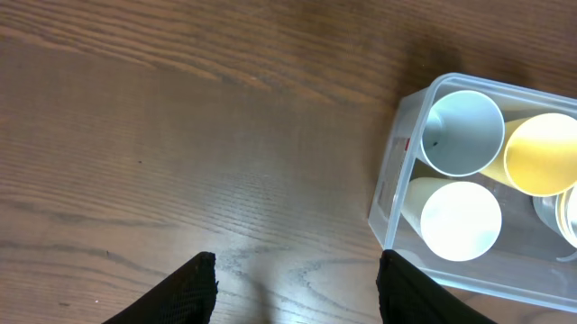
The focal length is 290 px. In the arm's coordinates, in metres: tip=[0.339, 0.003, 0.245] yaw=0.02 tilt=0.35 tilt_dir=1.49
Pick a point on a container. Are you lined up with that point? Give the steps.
Container: at (517, 273)
Spot straight below the gripper: (281, 168)
Error right in the picture: about 0.309 m
Error up in the picture: about -0.134 m
Picture right, in the arm's axes = (cos(yaw), sin(yaw)) = (cos(0.02), sin(0.02)) = (1.000, 0.020)
Picture up, in the arm's axes = (-sin(yaw), cos(yaw)) = (-0.020, 1.000)
Move = error right * picture right + error up * picture up = 0.309 * (1.000, 0.020) + (-0.134) * (-0.020, 1.000) = (0.312, -0.128) m
Target = tip + move = (0.339, 0.003) + (0.312, -0.128) = (0.651, -0.125) m
Length of the move = sqrt(0.312^2 + (-0.128)^2) = 0.337 m
Lined up (within 0.02 m)? 0.337 >= 0.02, so no
